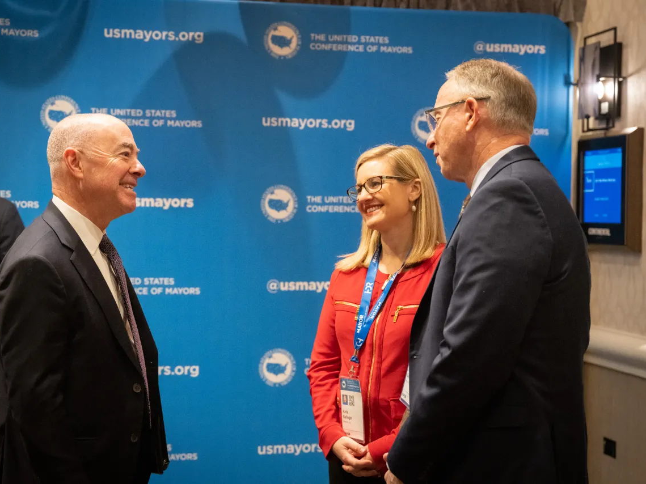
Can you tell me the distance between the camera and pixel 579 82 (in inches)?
156

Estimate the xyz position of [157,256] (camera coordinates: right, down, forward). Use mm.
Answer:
(-963, 84, 3690)

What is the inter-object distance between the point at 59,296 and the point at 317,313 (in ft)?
7.23

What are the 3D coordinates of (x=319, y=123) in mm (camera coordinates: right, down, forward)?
(-24, -712, 3840)

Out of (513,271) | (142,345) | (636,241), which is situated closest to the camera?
(513,271)

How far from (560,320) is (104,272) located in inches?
53.2

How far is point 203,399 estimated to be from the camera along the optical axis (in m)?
3.71

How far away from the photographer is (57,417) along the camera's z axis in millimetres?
1752

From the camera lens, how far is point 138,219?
12.0 ft

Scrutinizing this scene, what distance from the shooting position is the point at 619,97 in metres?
3.76

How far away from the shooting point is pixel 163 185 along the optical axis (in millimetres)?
3679

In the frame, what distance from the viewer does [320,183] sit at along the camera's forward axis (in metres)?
3.85

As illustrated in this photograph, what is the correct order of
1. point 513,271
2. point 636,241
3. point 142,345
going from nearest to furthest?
point 513,271 < point 142,345 < point 636,241

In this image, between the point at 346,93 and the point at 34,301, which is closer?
the point at 34,301

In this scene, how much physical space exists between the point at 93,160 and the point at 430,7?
2735 mm

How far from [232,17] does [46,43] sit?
3.49 ft

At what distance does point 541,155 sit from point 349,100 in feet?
4.10

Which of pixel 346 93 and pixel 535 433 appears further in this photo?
pixel 346 93

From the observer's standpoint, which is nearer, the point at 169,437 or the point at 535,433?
the point at 535,433

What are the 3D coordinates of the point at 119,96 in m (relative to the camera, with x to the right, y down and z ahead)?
(-1.17, -0.84, 3.64)

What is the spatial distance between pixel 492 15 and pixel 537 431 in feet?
10.1

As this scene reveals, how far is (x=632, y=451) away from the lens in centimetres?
357

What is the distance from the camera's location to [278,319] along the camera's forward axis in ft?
12.4
